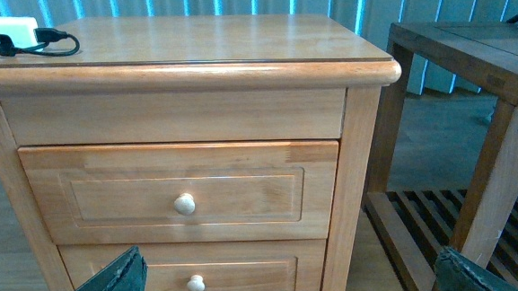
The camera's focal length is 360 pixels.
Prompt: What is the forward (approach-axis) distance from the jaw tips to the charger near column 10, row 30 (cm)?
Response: 32.8 centimetres

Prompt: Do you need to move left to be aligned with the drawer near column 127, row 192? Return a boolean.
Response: true

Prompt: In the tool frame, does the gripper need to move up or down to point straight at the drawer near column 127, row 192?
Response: down

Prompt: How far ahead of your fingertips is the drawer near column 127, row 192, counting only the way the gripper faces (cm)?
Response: 28.5 centimetres

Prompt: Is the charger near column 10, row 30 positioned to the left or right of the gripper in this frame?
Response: left

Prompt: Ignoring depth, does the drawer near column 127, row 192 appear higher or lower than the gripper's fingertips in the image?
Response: higher

